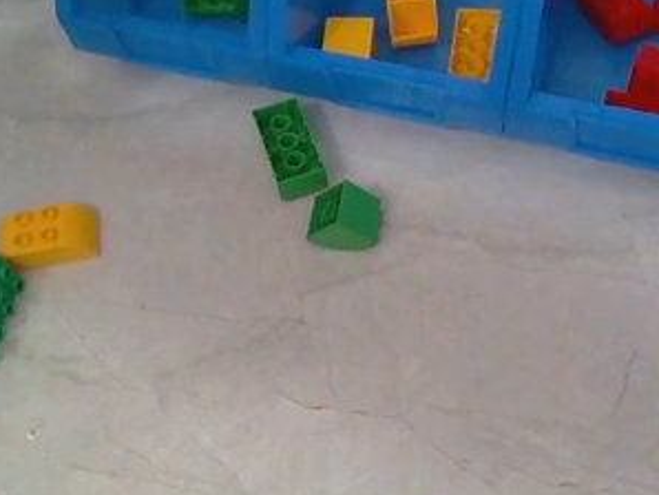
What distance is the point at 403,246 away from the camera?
20.77 inches

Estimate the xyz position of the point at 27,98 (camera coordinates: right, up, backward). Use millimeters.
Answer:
(-211, 105, -630)

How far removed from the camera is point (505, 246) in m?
0.52

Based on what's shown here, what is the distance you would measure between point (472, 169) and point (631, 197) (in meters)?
0.10

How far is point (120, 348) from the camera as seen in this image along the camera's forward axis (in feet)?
1.70

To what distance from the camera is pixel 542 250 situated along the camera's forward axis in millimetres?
513

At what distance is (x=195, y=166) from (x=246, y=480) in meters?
0.21

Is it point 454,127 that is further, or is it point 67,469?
point 454,127

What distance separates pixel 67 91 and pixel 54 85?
0.041ft

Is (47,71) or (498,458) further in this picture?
(47,71)

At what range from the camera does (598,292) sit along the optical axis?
494 mm

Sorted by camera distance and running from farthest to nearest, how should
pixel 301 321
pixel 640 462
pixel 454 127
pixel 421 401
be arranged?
1. pixel 454 127
2. pixel 301 321
3. pixel 421 401
4. pixel 640 462

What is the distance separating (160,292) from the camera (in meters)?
0.53

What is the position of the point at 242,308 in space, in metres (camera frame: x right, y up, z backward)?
(-0.051, -0.036, -0.521)

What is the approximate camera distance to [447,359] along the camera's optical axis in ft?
1.59

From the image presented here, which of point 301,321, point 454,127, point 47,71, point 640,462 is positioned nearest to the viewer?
point 640,462

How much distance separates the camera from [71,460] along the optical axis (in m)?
0.49

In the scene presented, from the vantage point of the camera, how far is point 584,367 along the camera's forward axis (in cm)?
47.2

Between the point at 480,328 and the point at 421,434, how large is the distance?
0.07 metres

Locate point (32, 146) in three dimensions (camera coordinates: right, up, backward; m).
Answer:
(-0.200, 0.068, -0.606)

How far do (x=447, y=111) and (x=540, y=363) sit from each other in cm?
16.4

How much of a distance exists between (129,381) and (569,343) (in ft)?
0.82
